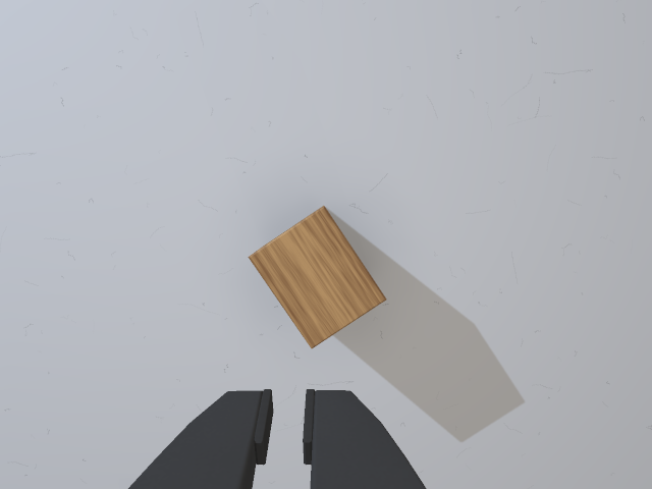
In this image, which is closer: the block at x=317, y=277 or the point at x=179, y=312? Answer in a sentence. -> The nearer one is the block at x=317, y=277.
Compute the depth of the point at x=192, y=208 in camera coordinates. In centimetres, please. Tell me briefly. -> Maybe 21.7 cm.
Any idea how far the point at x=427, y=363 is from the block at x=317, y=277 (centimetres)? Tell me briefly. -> Somewhere around 8.7 cm.
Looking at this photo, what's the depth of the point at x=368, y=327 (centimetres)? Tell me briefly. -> Looks like 22.3 cm.
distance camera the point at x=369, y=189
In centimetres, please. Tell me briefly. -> Looks like 21.7 cm.
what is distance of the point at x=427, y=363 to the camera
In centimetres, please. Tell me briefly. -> Roughly 22.5 cm.
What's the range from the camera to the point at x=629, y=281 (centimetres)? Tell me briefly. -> Maybe 22.2 cm.
